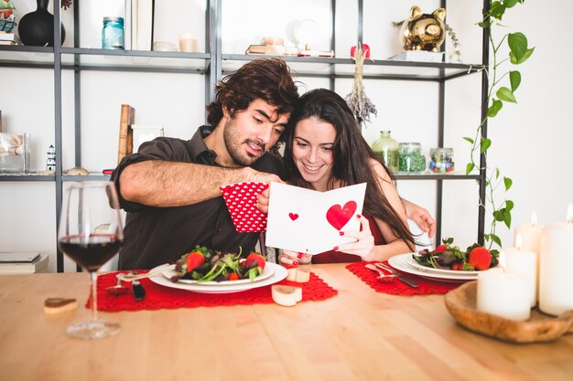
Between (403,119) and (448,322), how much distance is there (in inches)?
97.4

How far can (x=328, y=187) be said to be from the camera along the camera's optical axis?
7.37ft

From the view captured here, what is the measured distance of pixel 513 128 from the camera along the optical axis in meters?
3.27

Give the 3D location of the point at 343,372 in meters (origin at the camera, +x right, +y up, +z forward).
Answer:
(0.08, -0.26, 0.68)

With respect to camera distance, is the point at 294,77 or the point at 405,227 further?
the point at 294,77

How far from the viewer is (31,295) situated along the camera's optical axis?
40.7 inches

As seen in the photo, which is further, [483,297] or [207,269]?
[207,269]

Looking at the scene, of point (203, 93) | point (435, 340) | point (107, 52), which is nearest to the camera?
point (435, 340)

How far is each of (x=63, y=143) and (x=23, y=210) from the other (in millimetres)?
442

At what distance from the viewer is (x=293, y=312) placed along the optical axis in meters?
0.94

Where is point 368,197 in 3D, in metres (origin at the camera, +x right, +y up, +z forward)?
(0.35, -0.03, 2.01)

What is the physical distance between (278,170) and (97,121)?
1.24 meters

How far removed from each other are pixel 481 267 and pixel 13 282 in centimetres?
114

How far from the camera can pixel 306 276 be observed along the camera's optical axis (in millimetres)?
1159

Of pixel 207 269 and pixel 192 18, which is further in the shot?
pixel 192 18

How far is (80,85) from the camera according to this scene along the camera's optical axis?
275 cm

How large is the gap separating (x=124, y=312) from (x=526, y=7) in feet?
11.1

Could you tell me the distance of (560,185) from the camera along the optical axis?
11.0 feet

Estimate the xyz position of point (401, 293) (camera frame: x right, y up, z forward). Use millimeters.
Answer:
(259, -233, 1075)

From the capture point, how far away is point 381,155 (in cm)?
287

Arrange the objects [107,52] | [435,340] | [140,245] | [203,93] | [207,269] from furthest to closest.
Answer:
1. [203,93]
2. [107,52]
3. [140,245]
4. [207,269]
5. [435,340]

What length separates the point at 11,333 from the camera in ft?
2.65

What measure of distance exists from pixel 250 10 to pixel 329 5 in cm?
52
